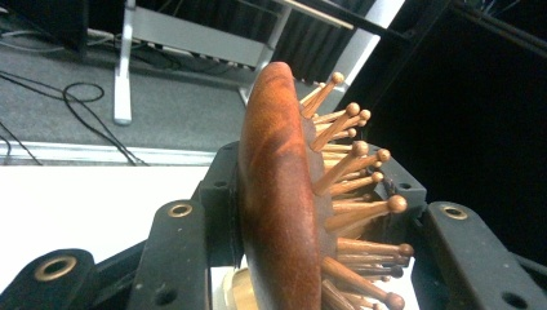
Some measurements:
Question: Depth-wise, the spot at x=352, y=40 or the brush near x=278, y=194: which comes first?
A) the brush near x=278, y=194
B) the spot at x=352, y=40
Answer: A

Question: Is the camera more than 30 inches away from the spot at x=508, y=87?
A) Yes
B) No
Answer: A

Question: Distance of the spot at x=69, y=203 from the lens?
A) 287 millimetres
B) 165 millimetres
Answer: A

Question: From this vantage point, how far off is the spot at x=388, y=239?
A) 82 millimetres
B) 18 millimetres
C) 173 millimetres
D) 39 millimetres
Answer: A

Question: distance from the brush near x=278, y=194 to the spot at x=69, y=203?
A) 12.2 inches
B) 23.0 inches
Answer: A

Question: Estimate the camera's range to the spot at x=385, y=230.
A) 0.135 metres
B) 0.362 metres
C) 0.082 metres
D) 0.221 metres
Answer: C

